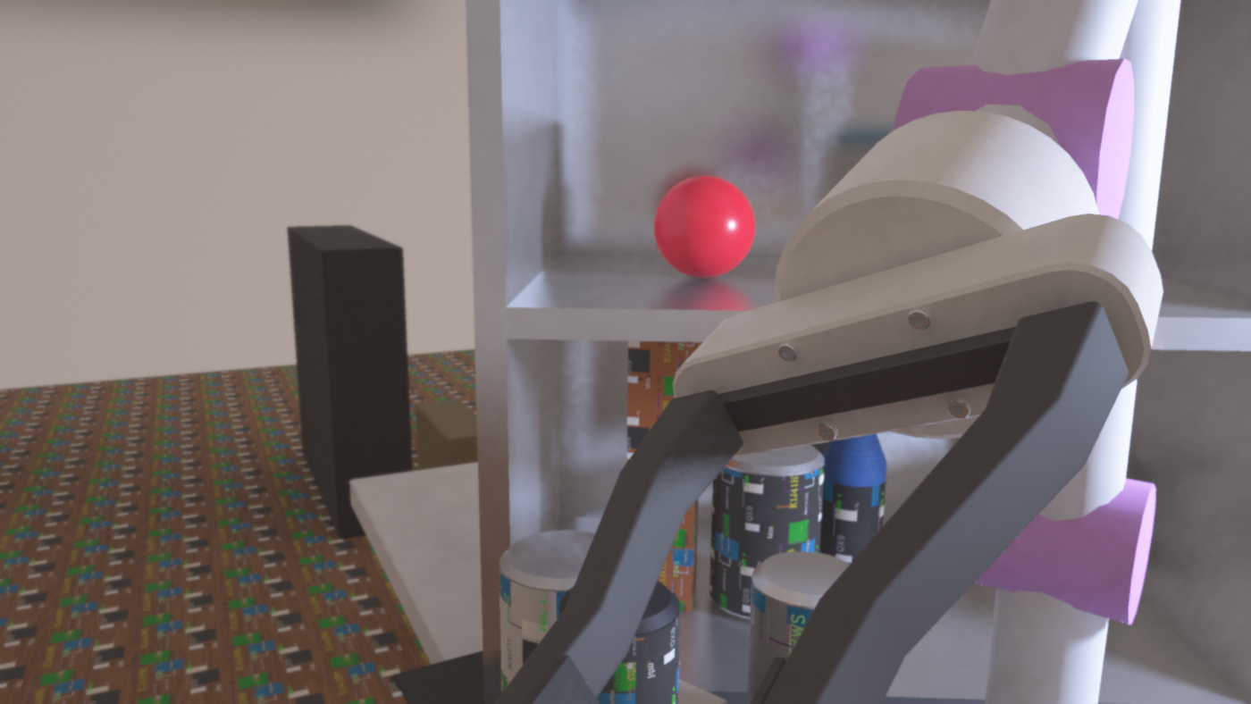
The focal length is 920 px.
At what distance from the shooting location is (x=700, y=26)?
0.699 metres

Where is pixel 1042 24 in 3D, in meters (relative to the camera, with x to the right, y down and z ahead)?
(0.139, -0.109, 0.307)

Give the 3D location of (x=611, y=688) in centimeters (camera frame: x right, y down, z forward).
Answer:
(-0.6, 14.0, 38.2)

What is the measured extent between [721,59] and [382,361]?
2.036 metres

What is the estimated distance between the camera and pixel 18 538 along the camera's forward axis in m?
2.620

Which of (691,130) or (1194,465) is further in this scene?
(691,130)

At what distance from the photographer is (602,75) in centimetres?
71.0

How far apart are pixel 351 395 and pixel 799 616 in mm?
2313

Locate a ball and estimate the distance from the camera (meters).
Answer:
[704, 226], 0.575 meters

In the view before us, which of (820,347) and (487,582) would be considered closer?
(820,347)

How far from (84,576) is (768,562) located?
249.5cm

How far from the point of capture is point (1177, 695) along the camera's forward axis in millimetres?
535

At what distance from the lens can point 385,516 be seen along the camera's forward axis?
0.833m

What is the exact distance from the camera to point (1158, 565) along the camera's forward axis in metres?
0.631

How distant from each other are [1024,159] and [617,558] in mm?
148

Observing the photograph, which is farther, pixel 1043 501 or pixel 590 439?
pixel 590 439

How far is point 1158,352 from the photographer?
0.636 metres

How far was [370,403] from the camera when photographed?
2586 millimetres
